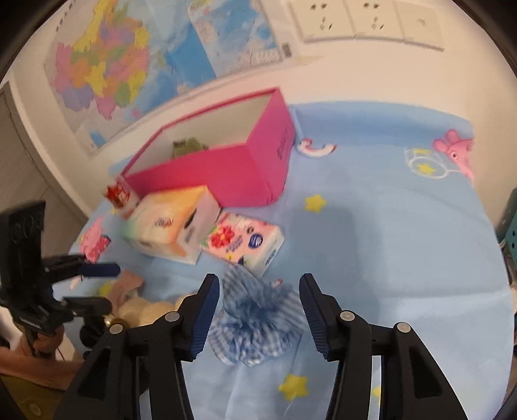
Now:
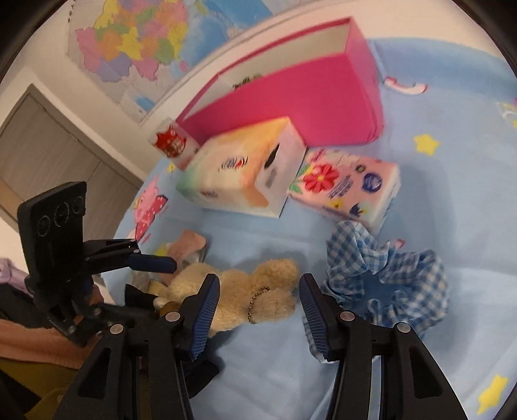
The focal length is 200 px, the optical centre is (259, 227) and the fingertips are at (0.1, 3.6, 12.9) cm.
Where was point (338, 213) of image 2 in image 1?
[231, 263]
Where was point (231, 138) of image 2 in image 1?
[163, 199]
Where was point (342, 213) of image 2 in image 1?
[233, 262]
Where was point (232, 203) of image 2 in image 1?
[161, 252]
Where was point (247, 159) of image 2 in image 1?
[172, 221]
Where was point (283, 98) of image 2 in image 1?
[204, 171]
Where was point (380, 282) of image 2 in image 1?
[258, 307]
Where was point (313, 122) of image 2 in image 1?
[225, 190]
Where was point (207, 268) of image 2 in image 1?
[144, 300]
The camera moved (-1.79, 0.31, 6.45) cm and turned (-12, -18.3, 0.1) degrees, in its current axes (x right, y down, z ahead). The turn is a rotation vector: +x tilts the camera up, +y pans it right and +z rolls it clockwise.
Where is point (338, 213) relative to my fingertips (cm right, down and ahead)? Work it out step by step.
In image 1: (231, 263)
Lens distortion: too large to triangulate
Depth by eye ≈ 12.2 cm
Right of the camera ≈ 5.1 cm
Down from the camera ≈ -0.9 cm
From the fingertips = (right, down, depth) - fingertips = (5.1, -0.9, 12.2) - (0.1, 3.6, 12.9) = (5.0, -4.5, -0.7) cm
Would closing now pinch that exact spot? no
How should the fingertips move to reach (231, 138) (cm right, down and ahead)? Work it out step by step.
In image 1: (163, 199)
Lens distortion: too large to triangulate
Depth by eye ≈ 19.1 cm
Right of the camera ≈ -2.9 cm
Down from the camera ≈ -9.2 cm
From the fingertips = (right, down, depth) - fingertips = (-2.9, -9.2, 19.1) - (0.1, 3.6, 12.9) = (-3.0, -12.8, 6.2) cm
Would closing now pinch that exact spot? no
